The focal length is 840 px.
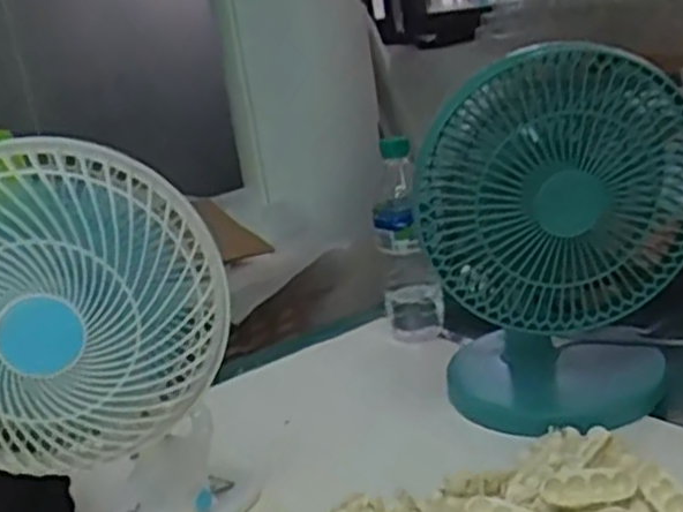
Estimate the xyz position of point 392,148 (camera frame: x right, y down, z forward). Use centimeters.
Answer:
(5.6, -11.7, 91.5)

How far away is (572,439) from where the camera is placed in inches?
26.32

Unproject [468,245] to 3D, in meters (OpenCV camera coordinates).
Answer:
(0.102, -0.009, 0.673)

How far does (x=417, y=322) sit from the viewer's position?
0.937 m

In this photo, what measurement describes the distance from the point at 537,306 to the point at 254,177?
1.431 m

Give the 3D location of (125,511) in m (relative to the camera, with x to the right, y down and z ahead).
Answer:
(-0.162, 0.192, 0.639)

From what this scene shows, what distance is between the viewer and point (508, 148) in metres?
0.638

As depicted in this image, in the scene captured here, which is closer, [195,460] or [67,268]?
[67,268]

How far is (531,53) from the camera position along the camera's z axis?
63.5 cm

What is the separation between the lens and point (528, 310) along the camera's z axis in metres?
0.702

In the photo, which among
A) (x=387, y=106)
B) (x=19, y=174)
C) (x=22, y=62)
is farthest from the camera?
(x=387, y=106)

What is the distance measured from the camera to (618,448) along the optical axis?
2.116ft

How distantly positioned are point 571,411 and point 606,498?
141 millimetres

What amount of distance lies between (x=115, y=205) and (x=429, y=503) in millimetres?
319

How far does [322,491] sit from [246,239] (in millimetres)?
1081

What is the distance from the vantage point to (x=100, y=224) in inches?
19.82

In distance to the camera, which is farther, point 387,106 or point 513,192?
point 387,106

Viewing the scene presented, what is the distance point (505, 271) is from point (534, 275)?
24mm

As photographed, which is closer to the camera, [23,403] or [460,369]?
[23,403]

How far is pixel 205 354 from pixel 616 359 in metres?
0.404

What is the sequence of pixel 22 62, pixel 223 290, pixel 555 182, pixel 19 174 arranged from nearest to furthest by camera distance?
1. pixel 19 174
2. pixel 223 290
3. pixel 555 182
4. pixel 22 62

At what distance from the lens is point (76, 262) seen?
49.9 centimetres

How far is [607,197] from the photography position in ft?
2.205
